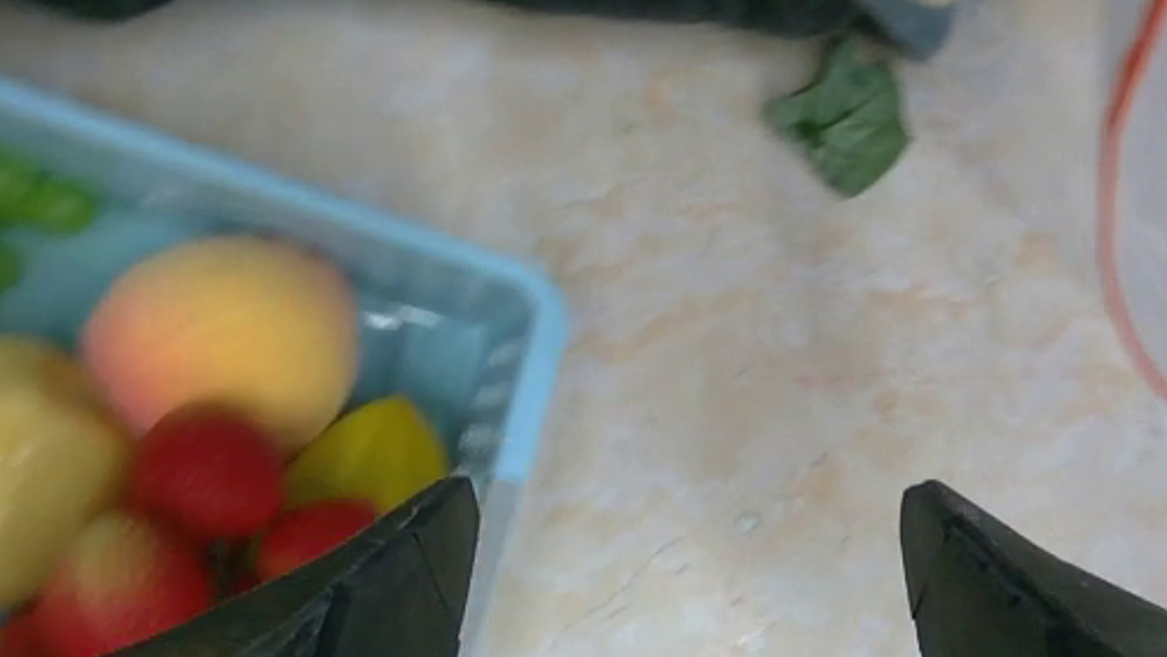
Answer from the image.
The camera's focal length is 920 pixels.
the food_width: 4.0 centimeters
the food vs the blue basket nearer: the food
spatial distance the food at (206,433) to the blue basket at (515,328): 10.1 centimeters
